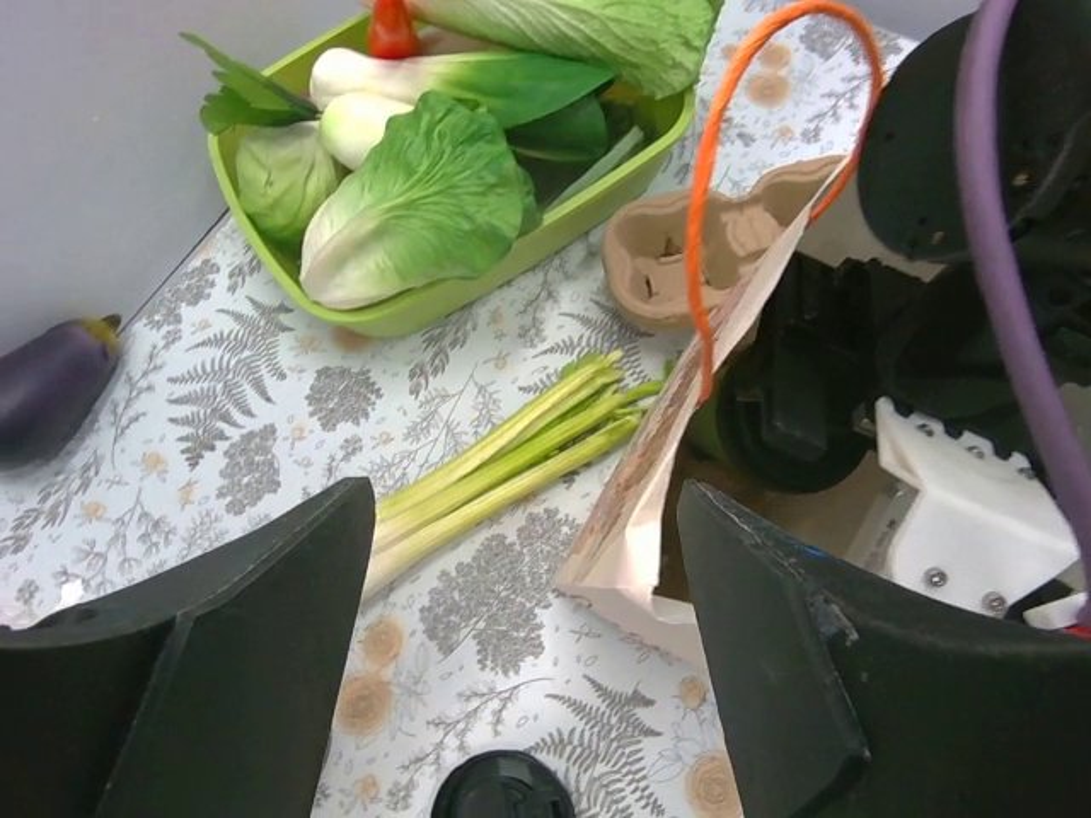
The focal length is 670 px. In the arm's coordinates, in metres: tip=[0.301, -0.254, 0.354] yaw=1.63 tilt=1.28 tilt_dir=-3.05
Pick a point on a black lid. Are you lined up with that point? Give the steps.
Black lid: at (505, 783)
Going straight down, the gripper lands at: (576, 633)
Error right in the picture ≈ -0.045 m
Error up in the picture ≈ -0.091 m
Picture right, in the arm's axes = (cos(yaw), sin(yaw)) = (cos(1.63), sin(1.63)) = (-0.059, 0.998)
Picture up, in the arm's axes = (-sin(yaw), cos(yaw)) = (-0.998, -0.059)
Move = error right × picture right + error up × picture up = -0.045 × (-0.059, 0.998) + (-0.091) × (-0.998, -0.059) = (0.093, -0.040) m
Target = tip + move = (0.301, -0.254) + (0.093, -0.040) = (0.394, -0.294) m
Length of the move = √(0.093² + (-0.040)²) = 0.101 m
Lined up (within 0.02 m)? 0.101 ≥ 0.02, so no
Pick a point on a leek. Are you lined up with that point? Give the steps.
Leek: at (585, 416)
Going straight down, the gripper lands at: (576, 633)
Error right in the picture ≈ 0.010 m
Error up in the picture ≈ 0.149 m
Picture right, in the arm's axes = (cos(yaw), sin(yaw)) = (cos(1.63), sin(1.63)) = (-0.059, 0.998)
Picture up, in the arm's axes = (-sin(yaw), cos(yaw)) = (-0.998, -0.059)
Move = error right × picture right + error up × picture up = 0.010 × (-0.059, 0.998) + 0.149 × (-0.998, -0.059) = (-0.149, 0.001) m
Target = tip + move = (0.301, -0.254) + (-0.149, 0.001) = (0.152, -0.253) m
Length of the move = √((-0.149)² + 0.001²) = 0.149 m
Lined up (within 0.02 m)? 0.149 ≥ 0.02, so no
